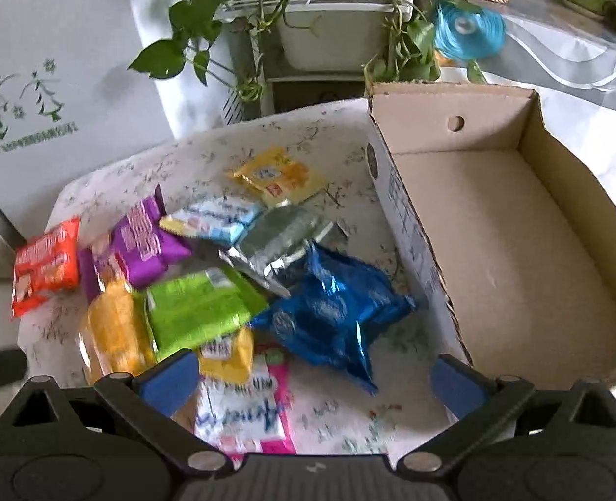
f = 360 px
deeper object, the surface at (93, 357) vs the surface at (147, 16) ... The surface at (147, 16)
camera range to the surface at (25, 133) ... 43 centimeters
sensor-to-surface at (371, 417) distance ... 22 centimeters
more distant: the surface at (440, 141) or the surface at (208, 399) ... The surface at (440, 141)
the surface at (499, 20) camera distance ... 37 centimeters
